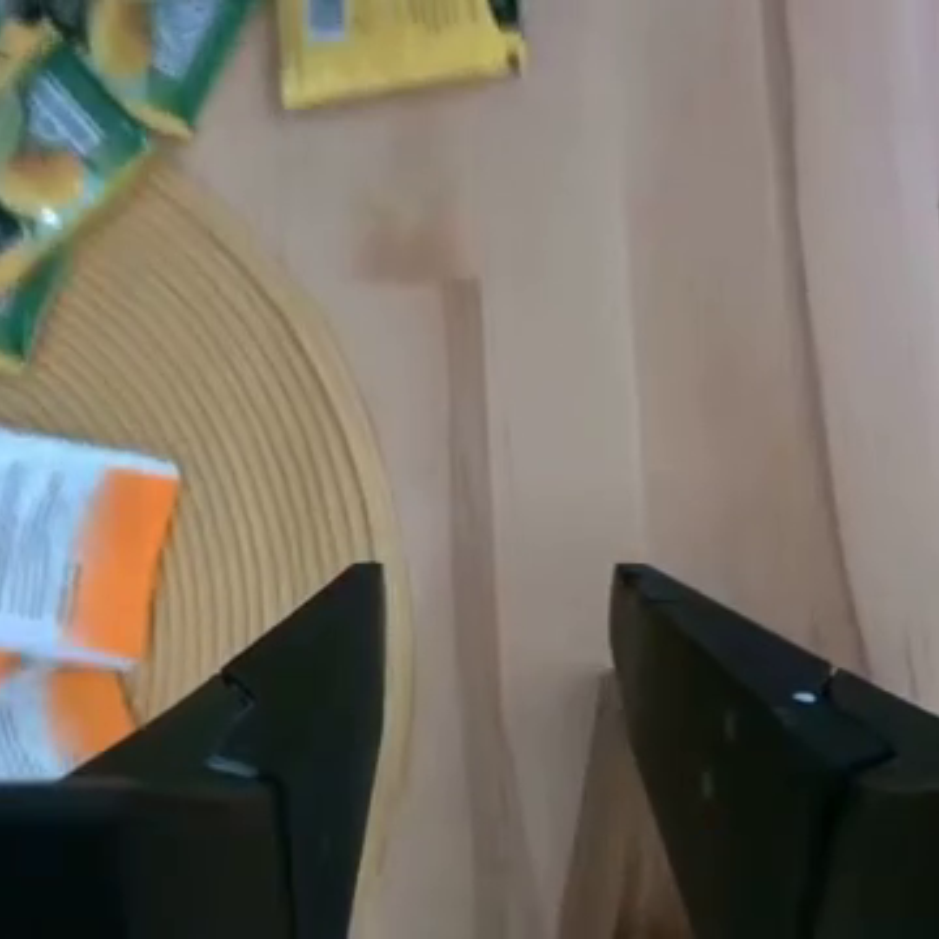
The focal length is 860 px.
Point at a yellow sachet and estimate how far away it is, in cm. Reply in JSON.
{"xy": [366, 48], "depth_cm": 26.3}
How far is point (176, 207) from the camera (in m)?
0.27
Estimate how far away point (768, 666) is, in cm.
7.7
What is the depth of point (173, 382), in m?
0.26
